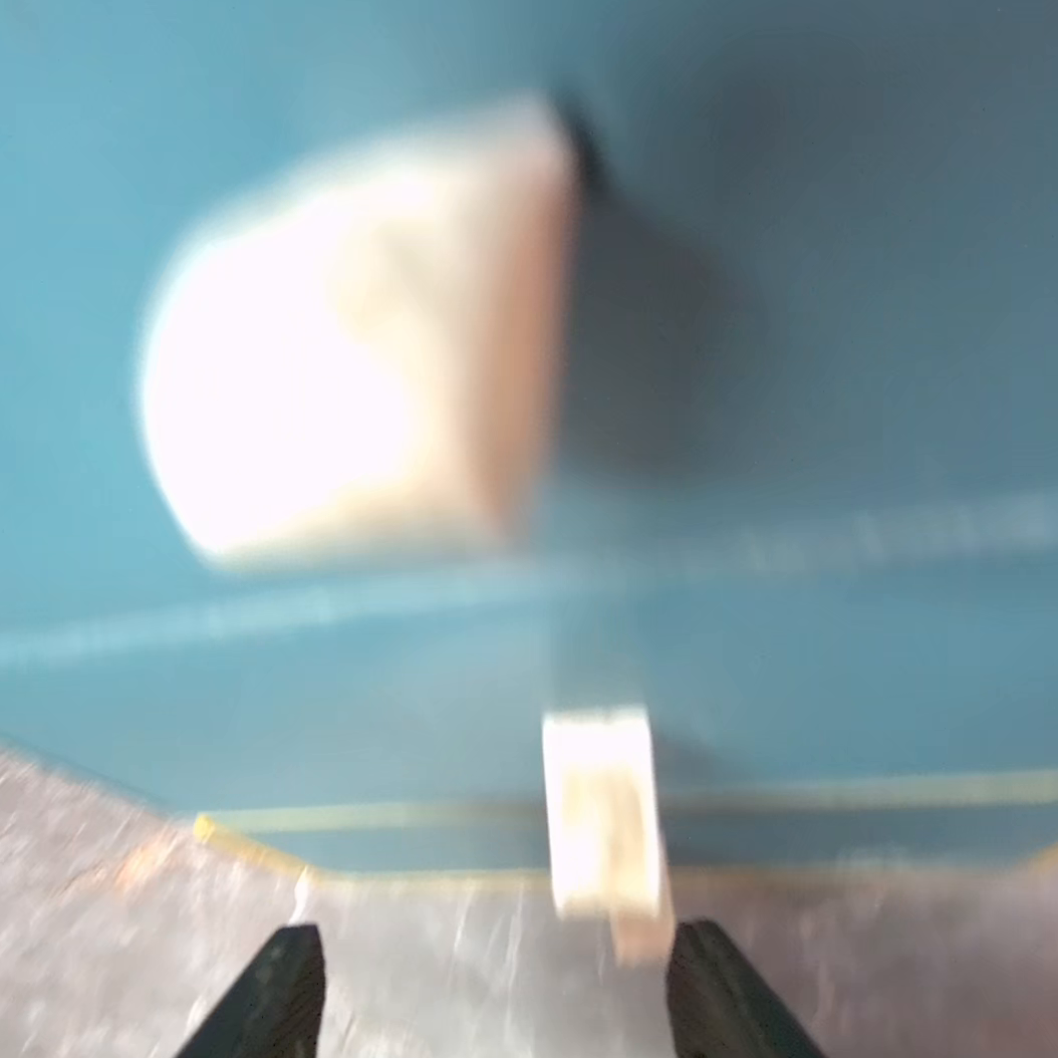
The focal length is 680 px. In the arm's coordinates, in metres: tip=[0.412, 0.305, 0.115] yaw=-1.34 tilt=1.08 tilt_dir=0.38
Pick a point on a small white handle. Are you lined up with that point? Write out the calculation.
Small white handle: pixel (610, 826)
Where the gripper would land if lowered straight down: (596, 1017)
Gap right in the image: about 0.020 m
Gap up in the image: about 0.013 m
Image right, in the arm's axes = (cos(yaw), sin(yaw)) = (cos(-1.34), sin(-1.34)) = (0.229, -0.973)
Image up, in the arm's axes = (-sin(yaw), cos(yaw)) = (0.973, 0.229)
Move = gap right * image right + gap up * image up = 0.020 * (0.229, -0.973) + 0.013 * (0.973, 0.229) = (0.017, -0.016) m
Goal = tip + move = (0.412, 0.305) + (0.017, -0.016) = (0.429, 0.289) m
Length of the move = sqrt(0.017^2 + (-0.016)^2) = 0.023 m
Lined up (within 0.02 m)? 0.023 >= 0.02, so no
